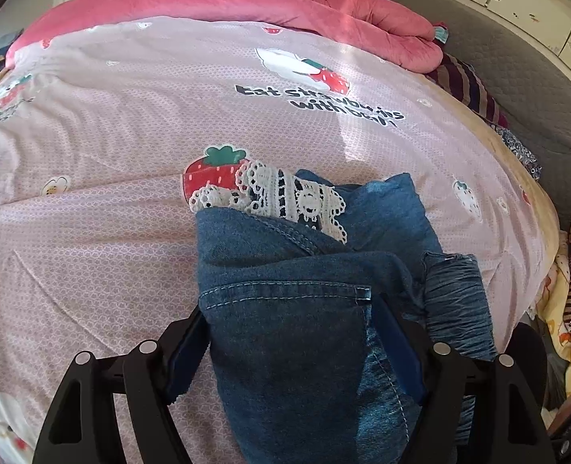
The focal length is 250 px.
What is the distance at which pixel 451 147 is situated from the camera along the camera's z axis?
0.34 meters

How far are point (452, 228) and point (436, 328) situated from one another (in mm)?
152

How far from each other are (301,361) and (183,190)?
5.45 inches

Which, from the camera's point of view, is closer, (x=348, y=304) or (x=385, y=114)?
(x=348, y=304)

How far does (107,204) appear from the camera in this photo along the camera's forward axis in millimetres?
144

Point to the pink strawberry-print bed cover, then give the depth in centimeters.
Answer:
(134, 141), 17.9 centimeters

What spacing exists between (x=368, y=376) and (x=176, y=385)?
78mm

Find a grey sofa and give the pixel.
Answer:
(535, 80)

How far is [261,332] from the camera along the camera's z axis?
0.09m

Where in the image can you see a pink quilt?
[294, 17]

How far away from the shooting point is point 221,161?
0.626ft

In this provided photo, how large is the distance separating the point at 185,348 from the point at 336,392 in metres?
0.06

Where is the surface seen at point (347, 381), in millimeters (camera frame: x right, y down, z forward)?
(25, 62, 87)

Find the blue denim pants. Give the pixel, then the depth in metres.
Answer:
[294, 309], 0.092 metres

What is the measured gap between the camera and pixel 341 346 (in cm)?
9.1

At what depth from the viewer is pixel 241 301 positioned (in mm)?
89

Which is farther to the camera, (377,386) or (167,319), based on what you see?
(167,319)

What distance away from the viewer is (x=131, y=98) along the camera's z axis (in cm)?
20.3

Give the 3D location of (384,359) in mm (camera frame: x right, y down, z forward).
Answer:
(43, 56, 91)

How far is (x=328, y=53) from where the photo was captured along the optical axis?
0.41 m

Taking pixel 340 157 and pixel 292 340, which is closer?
pixel 292 340
